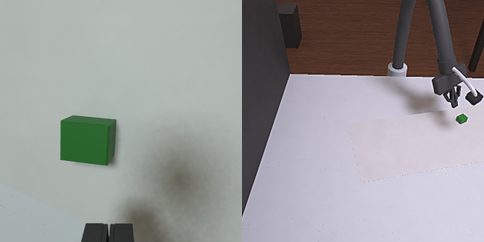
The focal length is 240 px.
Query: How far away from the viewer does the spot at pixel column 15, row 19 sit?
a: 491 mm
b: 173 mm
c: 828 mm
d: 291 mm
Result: b
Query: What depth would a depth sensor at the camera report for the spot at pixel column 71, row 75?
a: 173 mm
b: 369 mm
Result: a
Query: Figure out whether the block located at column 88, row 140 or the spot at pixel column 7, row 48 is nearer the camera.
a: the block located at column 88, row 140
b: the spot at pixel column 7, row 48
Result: a
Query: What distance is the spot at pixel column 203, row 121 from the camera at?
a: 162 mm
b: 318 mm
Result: a
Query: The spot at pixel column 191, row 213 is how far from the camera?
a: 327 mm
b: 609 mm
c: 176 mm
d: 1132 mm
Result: c
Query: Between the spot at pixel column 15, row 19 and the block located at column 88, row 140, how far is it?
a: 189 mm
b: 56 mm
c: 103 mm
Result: c
